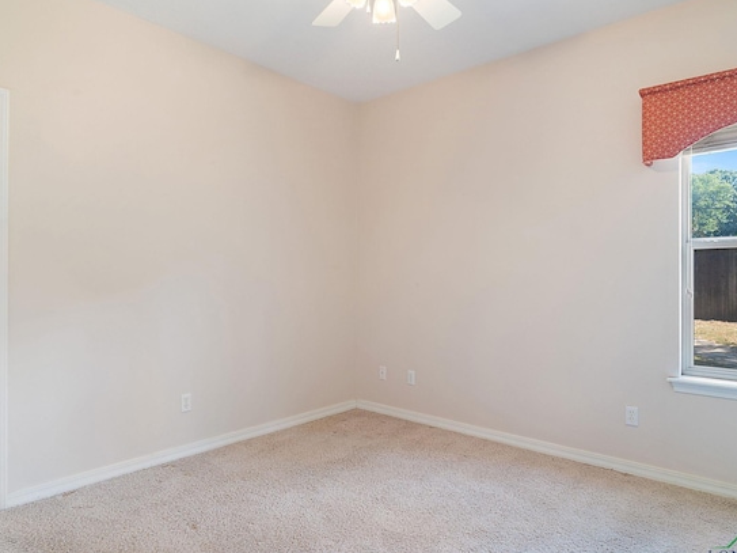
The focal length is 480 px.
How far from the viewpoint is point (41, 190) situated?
97.9 inches

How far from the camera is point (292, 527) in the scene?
2.20 m

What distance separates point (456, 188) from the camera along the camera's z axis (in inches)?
142

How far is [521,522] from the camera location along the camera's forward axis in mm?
2256

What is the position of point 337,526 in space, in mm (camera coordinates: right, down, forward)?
(-145, 1159, 2213)

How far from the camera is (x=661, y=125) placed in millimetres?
2662

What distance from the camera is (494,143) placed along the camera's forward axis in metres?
3.41

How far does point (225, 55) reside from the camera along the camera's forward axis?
3.27 metres

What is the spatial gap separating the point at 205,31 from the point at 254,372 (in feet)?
7.52

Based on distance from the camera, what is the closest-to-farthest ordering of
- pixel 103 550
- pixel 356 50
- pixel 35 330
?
pixel 103 550 → pixel 35 330 → pixel 356 50

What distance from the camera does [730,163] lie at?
265cm

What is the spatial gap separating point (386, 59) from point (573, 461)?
2.95m

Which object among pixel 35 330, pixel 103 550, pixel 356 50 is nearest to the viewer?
pixel 103 550

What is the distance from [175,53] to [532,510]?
3326 mm

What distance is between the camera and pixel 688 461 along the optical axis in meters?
2.64

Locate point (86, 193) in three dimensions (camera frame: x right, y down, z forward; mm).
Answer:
(-1564, -458, 2647)

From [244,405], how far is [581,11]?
10.8 feet

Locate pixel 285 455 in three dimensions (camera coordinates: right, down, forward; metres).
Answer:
(-0.54, 1.16, 3.08)

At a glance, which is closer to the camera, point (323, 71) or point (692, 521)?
point (692, 521)

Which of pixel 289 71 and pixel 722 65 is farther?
pixel 289 71

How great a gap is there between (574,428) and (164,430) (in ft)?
8.49

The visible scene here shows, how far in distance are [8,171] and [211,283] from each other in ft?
4.09

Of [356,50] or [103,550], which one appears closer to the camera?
[103,550]
